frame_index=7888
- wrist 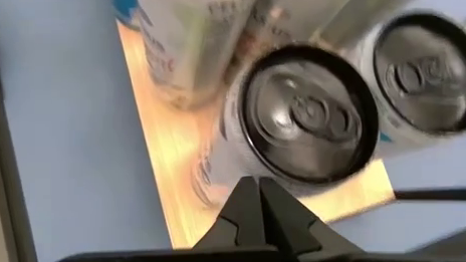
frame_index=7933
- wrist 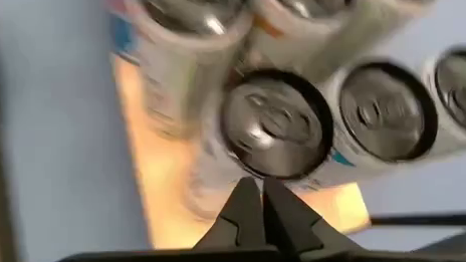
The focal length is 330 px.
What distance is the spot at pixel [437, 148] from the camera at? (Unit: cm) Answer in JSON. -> {"answer_cm": 18.1}
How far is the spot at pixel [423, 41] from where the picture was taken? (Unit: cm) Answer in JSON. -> {"answer_cm": 47.5}
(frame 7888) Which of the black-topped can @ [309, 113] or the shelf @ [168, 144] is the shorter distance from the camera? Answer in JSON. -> {"answer": "black-topped can"}
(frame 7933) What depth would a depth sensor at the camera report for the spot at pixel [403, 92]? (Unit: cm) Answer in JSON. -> {"answer_cm": 16.6}
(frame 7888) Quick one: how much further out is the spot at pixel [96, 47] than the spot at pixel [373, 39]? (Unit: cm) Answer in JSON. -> {"answer_cm": 16.2}
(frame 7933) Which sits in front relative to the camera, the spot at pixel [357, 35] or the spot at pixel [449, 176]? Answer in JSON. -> {"answer": "spot at pixel [357, 35]"}
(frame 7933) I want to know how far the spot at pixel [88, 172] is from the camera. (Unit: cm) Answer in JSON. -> {"answer_cm": 29.4}
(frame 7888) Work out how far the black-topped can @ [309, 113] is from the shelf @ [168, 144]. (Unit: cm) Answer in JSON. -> {"answer_cm": 15.8}
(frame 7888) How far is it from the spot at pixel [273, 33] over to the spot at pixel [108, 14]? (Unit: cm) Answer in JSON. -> {"answer_cm": 18.7}
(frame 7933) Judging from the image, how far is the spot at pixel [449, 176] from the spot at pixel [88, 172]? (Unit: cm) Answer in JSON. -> {"answer_cm": 42.6}
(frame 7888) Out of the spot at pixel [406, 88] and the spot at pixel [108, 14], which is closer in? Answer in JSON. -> {"answer": "spot at pixel [406, 88]"}
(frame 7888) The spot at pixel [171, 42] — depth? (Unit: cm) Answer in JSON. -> {"answer_cm": 15.5}
